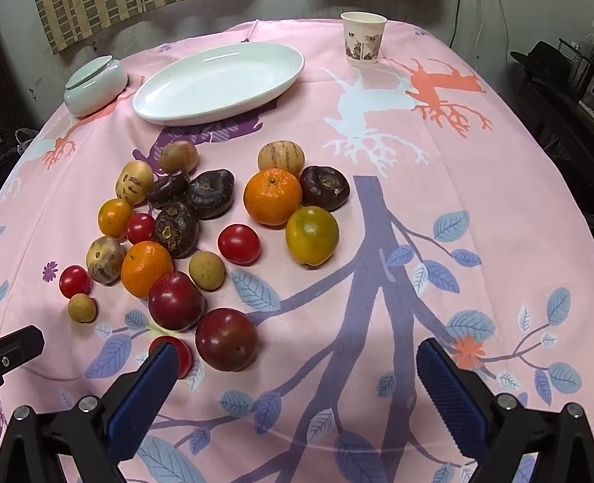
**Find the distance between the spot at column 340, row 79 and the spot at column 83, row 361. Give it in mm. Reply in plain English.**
The estimated distance from the spot at column 83, row 361 to the spot at column 340, row 79 is 457 mm.

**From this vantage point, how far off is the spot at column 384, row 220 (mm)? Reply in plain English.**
The camera sees the spot at column 384, row 220 at a depth of 235 mm.

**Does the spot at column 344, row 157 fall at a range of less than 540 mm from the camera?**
Yes.

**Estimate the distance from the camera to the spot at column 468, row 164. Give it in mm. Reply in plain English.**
The spot at column 468, row 164 sits 260 mm from the camera.

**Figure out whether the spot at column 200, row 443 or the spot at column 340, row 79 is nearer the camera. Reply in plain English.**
The spot at column 340, row 79 and the spot at column 200, row 443 differ in depth, and the closer of them is the spot at column 200, row 443.

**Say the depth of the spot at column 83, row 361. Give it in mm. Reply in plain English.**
Looking through the camera, the spot at column 83, row 361 is about 176 mm away.

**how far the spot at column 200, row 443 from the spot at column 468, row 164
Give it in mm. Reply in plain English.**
As the crow flies, the spot at column 200, row 443 to the spot at column 468, row 164 is 349 mm.

